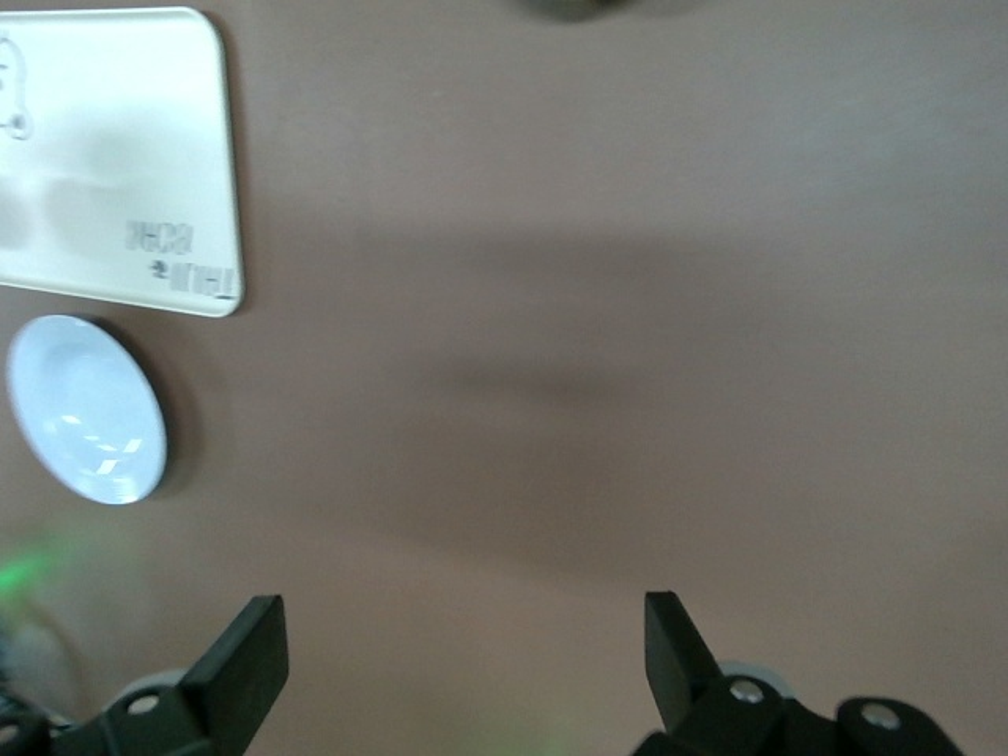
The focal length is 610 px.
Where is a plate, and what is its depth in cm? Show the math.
Position in the image: (87, 410)
Endpoints: (41, 317), (133, 502)
Span in the image = sqrt((133 - 41)^2 + (502 - 317)^2) = 207 px
Real span ≈ 22.1 cm
Distance from the camera = focal length * real span / span in the image = 610 * 22.1 / 207 = 65.1 cm
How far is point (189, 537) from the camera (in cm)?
71.6
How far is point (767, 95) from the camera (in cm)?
39.4
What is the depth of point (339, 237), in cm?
53.1
